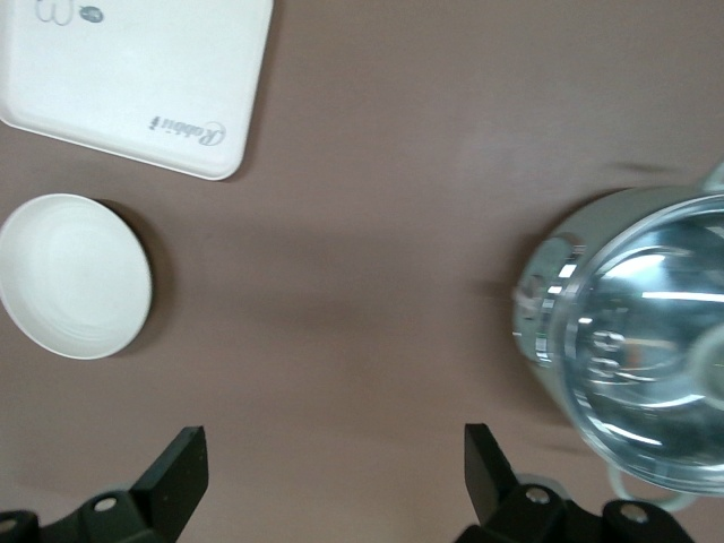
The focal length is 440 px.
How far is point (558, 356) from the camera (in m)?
0.356
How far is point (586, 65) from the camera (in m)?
0.424
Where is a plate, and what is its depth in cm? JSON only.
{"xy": [74, 265], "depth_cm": 53.2}
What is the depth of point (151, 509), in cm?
11.2
